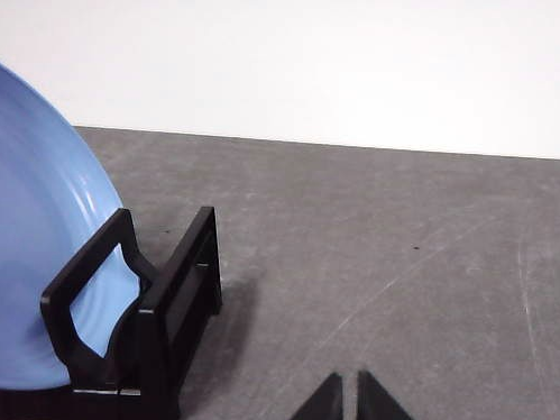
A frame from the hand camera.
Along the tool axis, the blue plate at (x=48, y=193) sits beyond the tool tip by 21.5 cm.
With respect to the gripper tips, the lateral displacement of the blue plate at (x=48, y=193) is 19.1 cm to the left.
